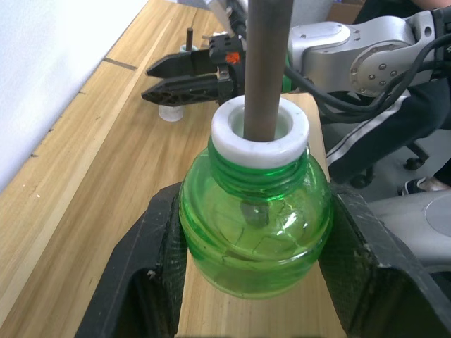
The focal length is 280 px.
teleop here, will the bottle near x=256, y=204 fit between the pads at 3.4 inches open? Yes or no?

Yes

